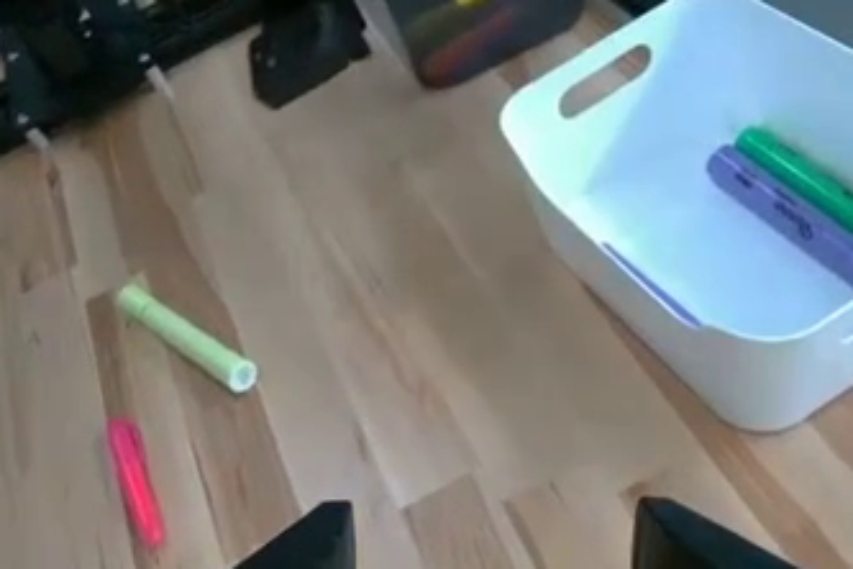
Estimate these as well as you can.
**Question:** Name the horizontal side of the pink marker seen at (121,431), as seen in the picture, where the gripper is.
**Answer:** right

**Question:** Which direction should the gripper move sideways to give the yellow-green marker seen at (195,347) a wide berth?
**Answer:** right

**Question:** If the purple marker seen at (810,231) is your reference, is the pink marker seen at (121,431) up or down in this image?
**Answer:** down

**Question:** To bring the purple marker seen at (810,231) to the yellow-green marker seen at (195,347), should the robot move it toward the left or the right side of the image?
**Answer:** left

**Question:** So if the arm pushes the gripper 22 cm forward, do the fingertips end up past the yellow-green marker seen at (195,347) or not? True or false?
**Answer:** false

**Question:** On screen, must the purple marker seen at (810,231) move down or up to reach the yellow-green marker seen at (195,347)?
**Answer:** down

